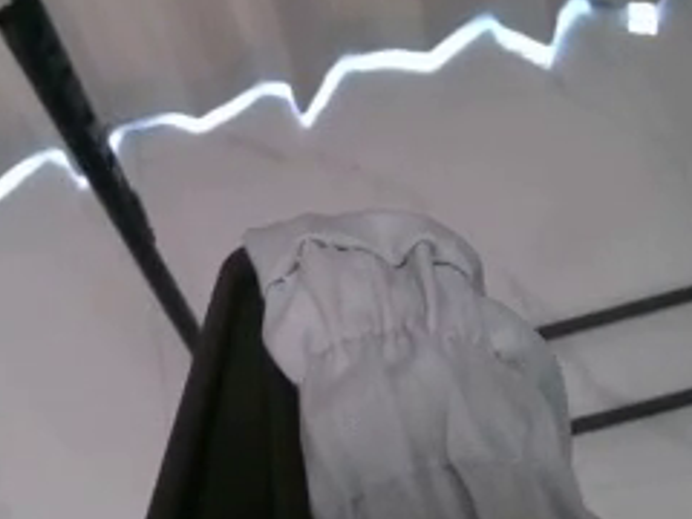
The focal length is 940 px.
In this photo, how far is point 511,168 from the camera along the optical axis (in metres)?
1.49

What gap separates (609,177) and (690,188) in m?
0.11

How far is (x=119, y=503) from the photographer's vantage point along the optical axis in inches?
48.35

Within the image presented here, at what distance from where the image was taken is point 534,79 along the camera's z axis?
5.245 feet

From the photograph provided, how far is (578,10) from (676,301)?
2.009 ft

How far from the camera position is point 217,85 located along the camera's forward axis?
5.376 ft

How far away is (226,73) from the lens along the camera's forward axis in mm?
1626

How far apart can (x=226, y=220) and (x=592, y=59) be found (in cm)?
65.7

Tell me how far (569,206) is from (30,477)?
0.88 metres

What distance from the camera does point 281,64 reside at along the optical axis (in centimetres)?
159.5

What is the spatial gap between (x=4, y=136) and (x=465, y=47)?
2.715 ft

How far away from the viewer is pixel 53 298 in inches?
58.41

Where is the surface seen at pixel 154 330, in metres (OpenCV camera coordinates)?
(-0.295, 0.110, 1.404)

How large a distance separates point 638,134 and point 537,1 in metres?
0.28

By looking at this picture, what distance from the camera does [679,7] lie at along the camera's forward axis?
1.64 metres

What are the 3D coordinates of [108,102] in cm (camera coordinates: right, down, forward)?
(-42.3, -27.9, 162.4)

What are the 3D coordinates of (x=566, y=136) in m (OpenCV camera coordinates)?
(0.336, -0.188, 1.509)

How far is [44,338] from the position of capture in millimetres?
1429
